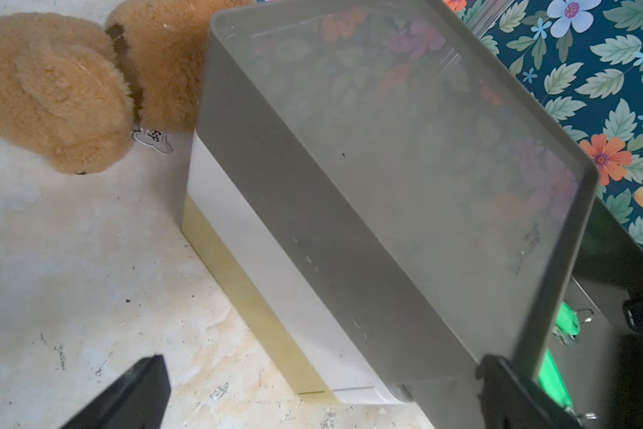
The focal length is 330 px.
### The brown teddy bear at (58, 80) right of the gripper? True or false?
False

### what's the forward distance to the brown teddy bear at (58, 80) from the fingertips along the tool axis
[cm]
15.9 cm

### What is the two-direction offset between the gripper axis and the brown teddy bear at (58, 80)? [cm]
Left 17.6 cm, up 4.8 cm

